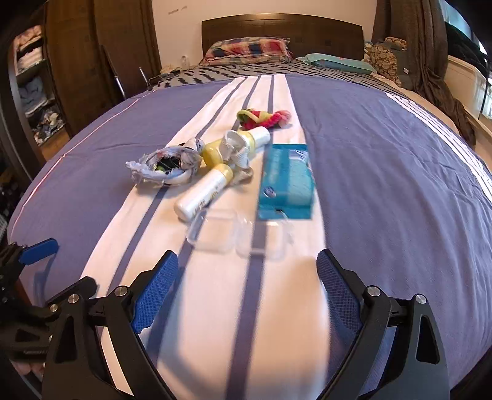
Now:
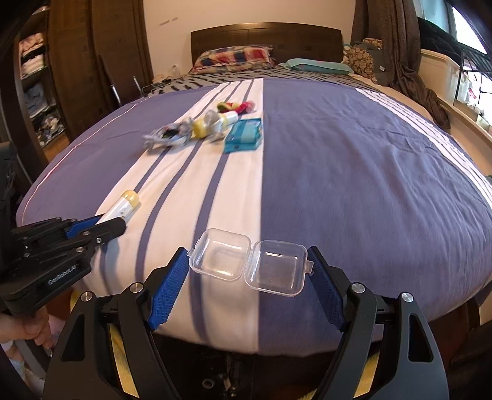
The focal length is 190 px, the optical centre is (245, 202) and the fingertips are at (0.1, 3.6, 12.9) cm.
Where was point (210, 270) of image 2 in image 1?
out of view
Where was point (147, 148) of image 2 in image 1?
[135, 181]
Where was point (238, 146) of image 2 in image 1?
[282, 209]
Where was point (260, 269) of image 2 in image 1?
out of view
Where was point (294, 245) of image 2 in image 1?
out of view
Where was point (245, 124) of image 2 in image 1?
[289, 161]
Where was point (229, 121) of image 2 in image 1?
[258, 142]
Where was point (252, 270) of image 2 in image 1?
out of view
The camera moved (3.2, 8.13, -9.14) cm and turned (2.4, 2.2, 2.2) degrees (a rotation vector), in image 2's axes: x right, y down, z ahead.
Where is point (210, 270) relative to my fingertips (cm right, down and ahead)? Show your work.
Match in image 1: out of view, so can't triangulate
Depth by eye ≈ 11.3 cm
Right of the camera ≈ -2.2 cm
Down from the camera ≈ 4.3 cm
Offset = (right, down, depth) - fingertips = (-2.2, 4.3, 11.3) - (0.1, 3.6, 12.9) = (-2.3, 0.7, -1.6) cm
Would closing now pinch that exact spot? maybe
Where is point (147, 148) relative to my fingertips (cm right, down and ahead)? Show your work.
Match in image 1: (135, 181)
Lens distortion: too large to triangulate
Depth by eye ≈ 28.5 cm
Right of the camera ≈ -16.9 cm
Down from the camera ≈ -9.3 cm
Offset = (right, down, depth) - fingertips = (-16.9, -9.3, 28.5) - (0.1, 3.6, 12.9) = (-17.0, -12.9, 15.6) cm
Would closing now pinch that exact spot? no
